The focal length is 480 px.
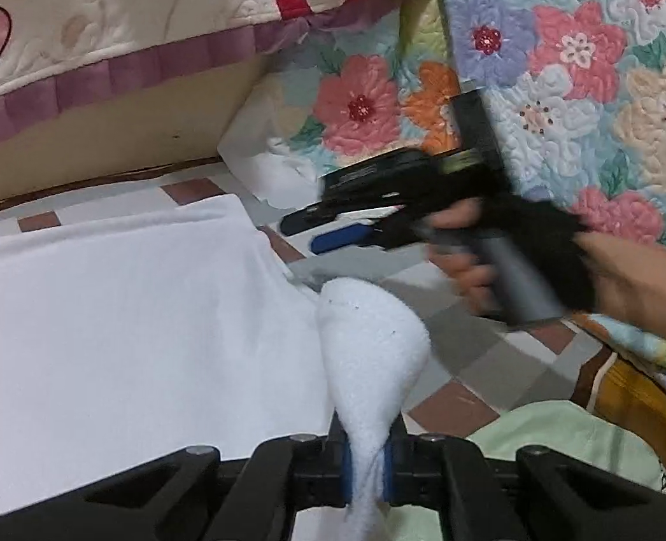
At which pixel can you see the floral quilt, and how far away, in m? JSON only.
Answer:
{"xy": [644, 70], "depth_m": 0.480}

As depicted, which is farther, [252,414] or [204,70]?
[204,70]

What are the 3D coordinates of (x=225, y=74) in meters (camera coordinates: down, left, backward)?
(-0.252, 0.140, -0.563)

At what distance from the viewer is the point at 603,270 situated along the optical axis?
29.5 cm

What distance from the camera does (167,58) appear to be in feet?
1.563

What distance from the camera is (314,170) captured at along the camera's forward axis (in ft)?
2.148

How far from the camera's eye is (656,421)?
0.430 metres

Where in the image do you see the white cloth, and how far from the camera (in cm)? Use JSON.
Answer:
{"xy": [90, 326], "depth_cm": 35.2}

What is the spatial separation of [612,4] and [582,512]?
666mm

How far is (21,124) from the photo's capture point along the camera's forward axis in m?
0.408

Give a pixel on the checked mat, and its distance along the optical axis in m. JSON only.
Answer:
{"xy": [492, 350], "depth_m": 0.454}

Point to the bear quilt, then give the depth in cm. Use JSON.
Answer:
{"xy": [102, 7], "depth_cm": 40.1}

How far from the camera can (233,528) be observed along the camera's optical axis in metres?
0.065

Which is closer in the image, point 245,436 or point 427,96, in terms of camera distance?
point 245,436

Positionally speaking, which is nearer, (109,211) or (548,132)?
(109,211)

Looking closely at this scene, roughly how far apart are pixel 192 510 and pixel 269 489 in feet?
0.049

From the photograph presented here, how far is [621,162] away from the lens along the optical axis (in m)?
0.530

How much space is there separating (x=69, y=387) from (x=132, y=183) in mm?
315

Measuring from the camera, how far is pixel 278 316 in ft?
1.354

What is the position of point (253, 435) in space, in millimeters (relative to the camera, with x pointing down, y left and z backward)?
(112, 56, -310)

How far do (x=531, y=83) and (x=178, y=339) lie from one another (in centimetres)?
55.7
